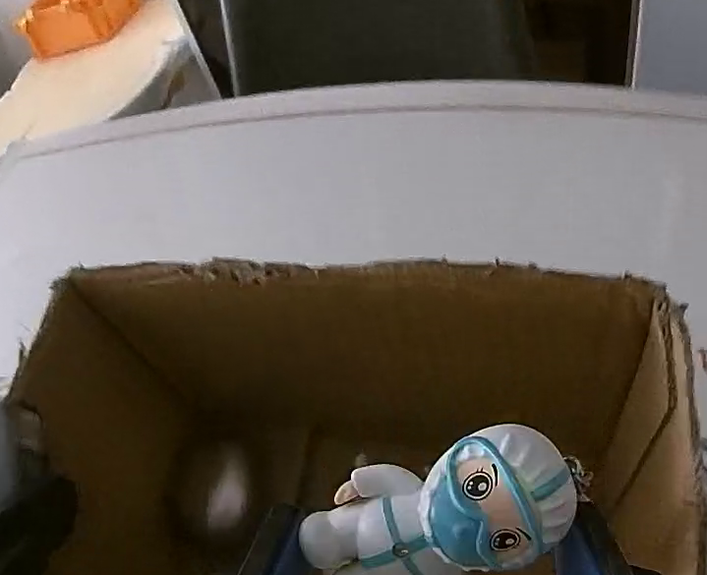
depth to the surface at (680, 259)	34.4 cm.
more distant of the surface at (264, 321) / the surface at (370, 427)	The surface at (370, 427).
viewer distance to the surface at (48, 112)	121.5 cm.
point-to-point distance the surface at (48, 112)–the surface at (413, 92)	106.3 cm.
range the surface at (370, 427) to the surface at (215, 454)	8.3 cm.
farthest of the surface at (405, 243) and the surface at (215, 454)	The surface at (405, 243).
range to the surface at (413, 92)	49.5 cm.
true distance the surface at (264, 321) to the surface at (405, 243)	19.2 cm.
